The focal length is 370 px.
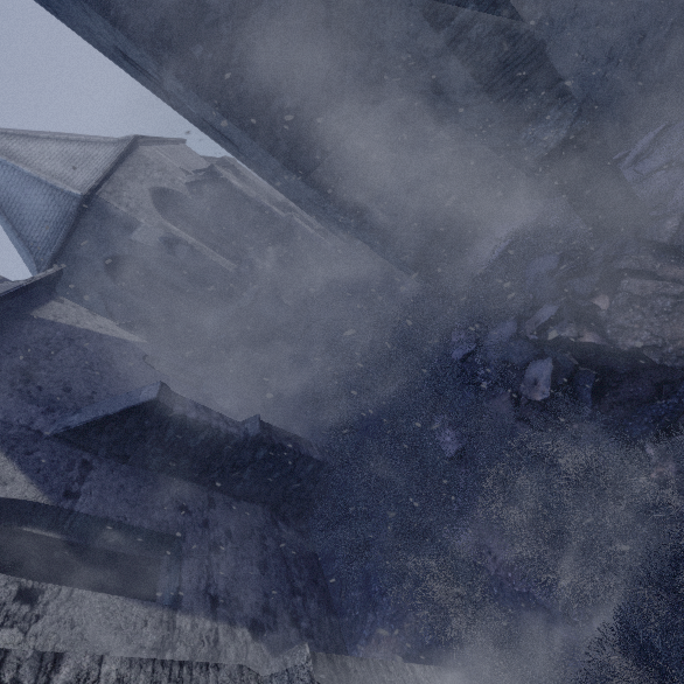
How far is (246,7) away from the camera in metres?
5.66

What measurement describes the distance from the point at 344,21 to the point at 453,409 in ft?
21.5

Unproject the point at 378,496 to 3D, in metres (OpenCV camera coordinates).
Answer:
(0.60, 2.53, 6.21)

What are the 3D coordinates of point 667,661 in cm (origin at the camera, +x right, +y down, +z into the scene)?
(258, 253, 306)

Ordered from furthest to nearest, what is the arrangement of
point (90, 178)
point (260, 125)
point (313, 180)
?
1. point (90, 178)
2. point (313, 180)
3. point (260, 125)

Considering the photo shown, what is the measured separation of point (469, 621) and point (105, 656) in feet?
12.1

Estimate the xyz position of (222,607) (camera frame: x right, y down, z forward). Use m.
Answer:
(-1.59, 3.52, 5.07)

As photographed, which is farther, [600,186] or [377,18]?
[377,18]

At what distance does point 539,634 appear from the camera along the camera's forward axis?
4.02m

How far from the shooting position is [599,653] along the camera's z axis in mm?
3345

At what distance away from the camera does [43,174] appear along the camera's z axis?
10787 millimetres

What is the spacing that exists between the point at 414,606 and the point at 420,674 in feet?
3.50

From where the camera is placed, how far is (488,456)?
498 cm

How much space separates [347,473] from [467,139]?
22.7 ft

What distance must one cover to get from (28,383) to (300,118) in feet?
22.8

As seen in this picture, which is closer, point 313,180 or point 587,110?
point 587,110

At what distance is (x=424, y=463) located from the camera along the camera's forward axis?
19.3 ft

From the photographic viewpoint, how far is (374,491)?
6.43m

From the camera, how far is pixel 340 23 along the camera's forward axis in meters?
6.11

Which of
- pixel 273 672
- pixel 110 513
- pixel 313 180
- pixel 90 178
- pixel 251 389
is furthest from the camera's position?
pixel 251 389

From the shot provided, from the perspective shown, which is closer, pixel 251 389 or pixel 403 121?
pixel 403 121

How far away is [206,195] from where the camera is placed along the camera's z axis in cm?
1281

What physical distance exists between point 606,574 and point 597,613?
0.35m
